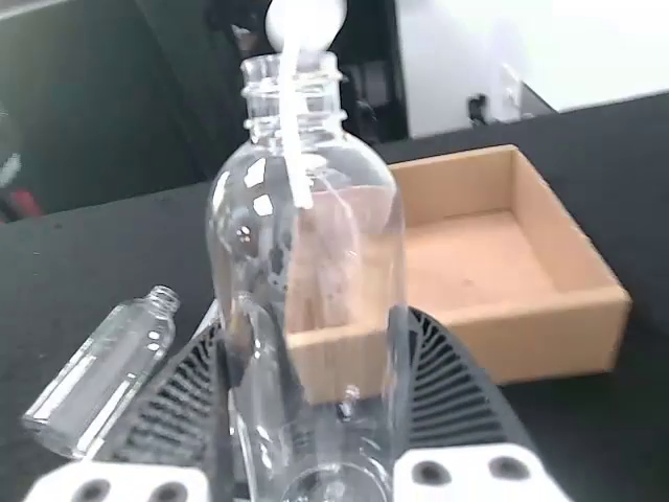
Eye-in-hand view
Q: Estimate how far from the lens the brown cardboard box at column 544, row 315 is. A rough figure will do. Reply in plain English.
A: That's 21 cm.
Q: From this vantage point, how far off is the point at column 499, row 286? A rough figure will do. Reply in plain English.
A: The point at column 499, row 286 sits about 30 cm away.
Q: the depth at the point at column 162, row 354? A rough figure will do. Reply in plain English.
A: Close to 30 cm.
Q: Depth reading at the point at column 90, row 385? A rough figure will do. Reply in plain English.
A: That's 26 cm.
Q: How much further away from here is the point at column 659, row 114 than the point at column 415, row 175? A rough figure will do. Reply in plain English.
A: That's about 6 cm.
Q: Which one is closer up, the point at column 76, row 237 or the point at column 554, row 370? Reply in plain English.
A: Looks like the point at column 554, row 370.
